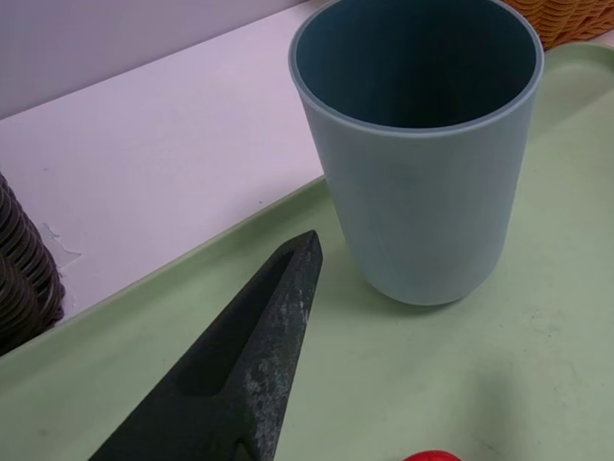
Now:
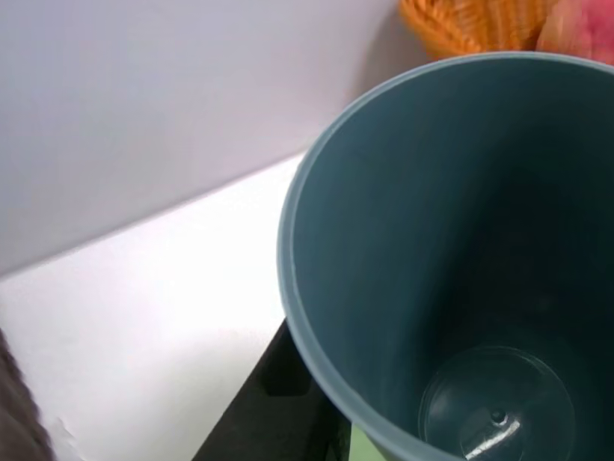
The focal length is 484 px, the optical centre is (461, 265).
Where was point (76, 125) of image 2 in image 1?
out of view
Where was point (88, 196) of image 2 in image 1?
[48, 44]
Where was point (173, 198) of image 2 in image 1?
[133, 57]
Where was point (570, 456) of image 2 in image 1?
hidden
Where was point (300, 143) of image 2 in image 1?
[252, 8]
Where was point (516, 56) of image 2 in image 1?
out of view
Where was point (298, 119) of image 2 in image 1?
out of view
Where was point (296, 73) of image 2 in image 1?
out of view
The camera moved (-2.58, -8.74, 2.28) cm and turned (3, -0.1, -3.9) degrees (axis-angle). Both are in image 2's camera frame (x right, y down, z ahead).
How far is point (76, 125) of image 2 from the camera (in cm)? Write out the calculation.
Same point in image 1: out of view, so can't triangulate
Depth by eye: about 22.3 cm
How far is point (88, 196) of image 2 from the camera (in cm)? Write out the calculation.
Same point in image 1: (48, 44)
Lens distortion: small
Without the rotation = (48, 44) rotated by (-3, 0.1, 3.9) degrees = (74, 48)
Parallax in y = 48 - 196 = -148 px
Pixels from centre = 48 - 265 = -217 px
Depth = (focal length * move down - pixels from centre * move ahead) / parallax = (484 * (-8.74) - (-217) * 2.28) / (-148) = (-4230.16 - (-494.76)) / (-148) = -3735.4 / (-148) = 25.2 cm
